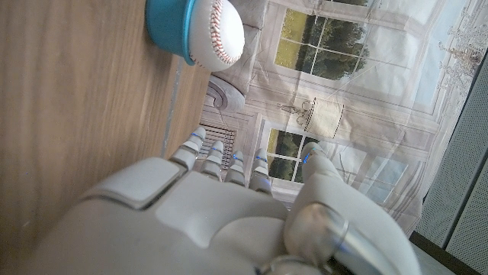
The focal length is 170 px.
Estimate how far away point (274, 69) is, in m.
0.554
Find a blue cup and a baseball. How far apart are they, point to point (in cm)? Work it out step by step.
Blue cup: pixel (168, 12), depth ≈ 16.6 cm
Baseball: pixel (216, 23), depth ≈ 16.6 cm
Gap across the image ≈ 4.8 cm
Depth gap = 16.6 - 16.6 = 0.0 cm
Straight-line distance = √(gap across the image² + depth gap²) = √(4.8² + 0.0²) = 4.8 cm
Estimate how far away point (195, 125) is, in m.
0.496
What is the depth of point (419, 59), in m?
0.524
